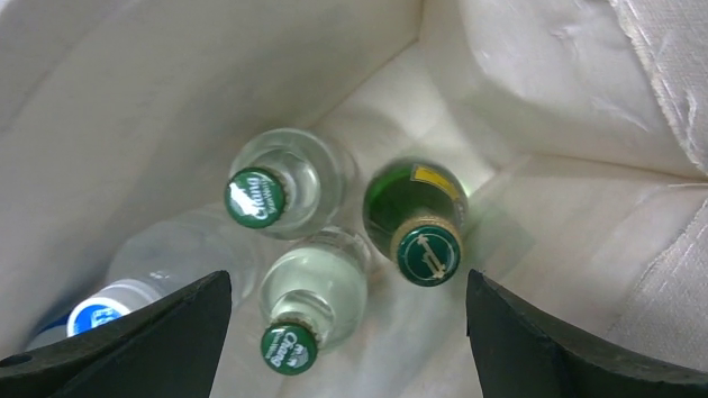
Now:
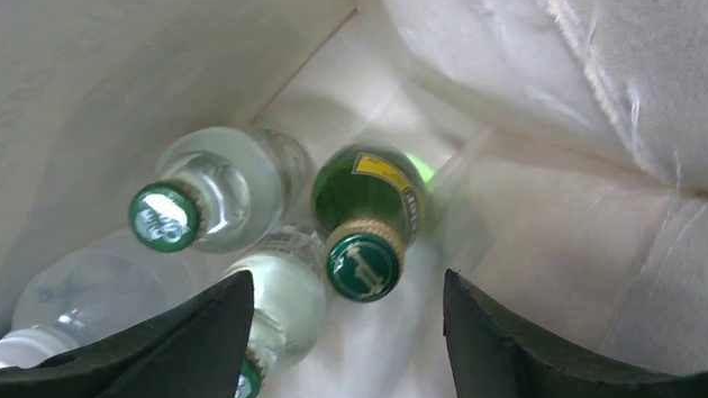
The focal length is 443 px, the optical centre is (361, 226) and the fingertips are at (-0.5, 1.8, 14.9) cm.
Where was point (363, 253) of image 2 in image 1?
[430, 242]
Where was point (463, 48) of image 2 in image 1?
[538, 69]
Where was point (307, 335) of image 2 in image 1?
[350, 321]
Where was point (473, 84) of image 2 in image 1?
[541, 101]
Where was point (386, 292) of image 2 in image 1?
[445, 279]
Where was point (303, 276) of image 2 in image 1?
[350, 268]
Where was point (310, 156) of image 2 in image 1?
[359, 166]
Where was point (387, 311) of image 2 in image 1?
[412, 310]
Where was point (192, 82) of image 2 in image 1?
[277, 86]
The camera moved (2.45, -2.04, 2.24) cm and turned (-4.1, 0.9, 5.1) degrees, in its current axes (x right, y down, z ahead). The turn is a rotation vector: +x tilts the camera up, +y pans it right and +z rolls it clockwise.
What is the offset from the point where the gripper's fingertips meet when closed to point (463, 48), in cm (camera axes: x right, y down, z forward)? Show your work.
Match in image 1: (538, 69)
Lens distortion: small
With the camera's turn undone = (538, 69) rotated by (4.1, -0.9, -5.1) degrees = (519, 18)
Disparity in x = 519 - 463 = 56 px
Pixels from centre = 519 - 361 = 158 px
Depth = (focal length * move right - pixels from centre * move ahead) / disparity = (443 * 2.45 - 158 * 2.24) / 56 = (1085.35 - 353.92) / 56 = 731.43 / 56 = 13.1 cm
Right of the camera = (x - centre x) * depth / focal length = (463 - 361) * 13.1 / 443 = 3.0 cm
Down from the camera = (y - centre y) * depth / focal length = (48 - 226) * 13.1 / 443 = -5.3 cm
Offset = (right, down, depth) - fingertips = (3.0, -5.3, 13.1) - (-0.5, 1.8, 14.9) = (3.5, -7.1, -1.8) cm
If I closed now, would that point be between the fingertips? no
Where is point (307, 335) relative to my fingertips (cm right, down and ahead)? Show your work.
Match in image 1: (350, 321)
Lens distortion: small
With the camera's turn undone = (350, 321) rotated by (4.1, -0.9, -5.1) degrees = (350, 289)
Disparity in y = 289 - 335 = -46 px
Pixels from centre = 289 - 226 = 63 px
Depth = (focal length * move down - pixels from centre * move ahead) / disparity = (443 * (-2.04) - 63 * 2.24) / (-46) = (-903.72 - 141.12) / (-46) = -1044.84 / (-46) = 22.7 cm
Right of the camera = (x - centre x) * depth / focal length = (307 - 361) * 22.7 / 443 = -2.8 cm
Down from the camera = (y - centre y) * depth / focal length = (335 - 226) * 22.7 / 443 = 5.6 cm
Offset = (right, down, depth) - fingertips = (-2.8, 5.6, 22.7) - (-0.5, 1.8, 14.9) = (-2.3, 3.8, 7.8) cm
If I closed now, would that point be between the fingertips? no
